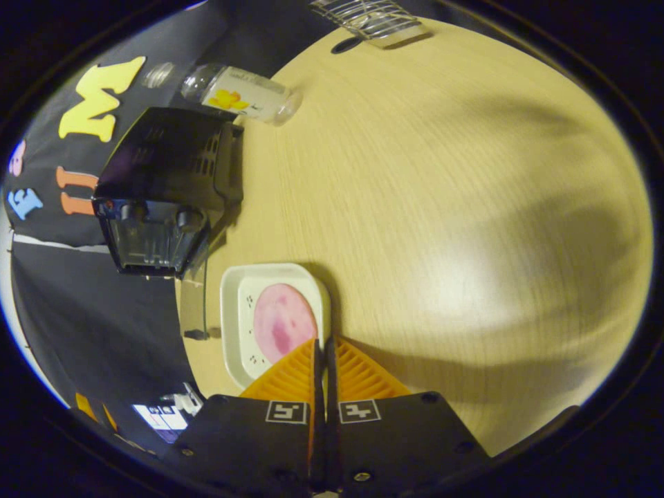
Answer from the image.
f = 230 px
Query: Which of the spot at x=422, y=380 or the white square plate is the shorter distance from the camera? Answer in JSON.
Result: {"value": "spot at x=422, y=380"}
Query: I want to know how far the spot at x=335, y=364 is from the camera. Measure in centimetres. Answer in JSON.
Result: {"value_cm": 9.9}
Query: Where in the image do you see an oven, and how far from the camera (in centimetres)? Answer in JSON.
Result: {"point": [167, 180], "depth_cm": 18.5}
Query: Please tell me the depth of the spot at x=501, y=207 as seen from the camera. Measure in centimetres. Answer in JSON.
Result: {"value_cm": 8.5}
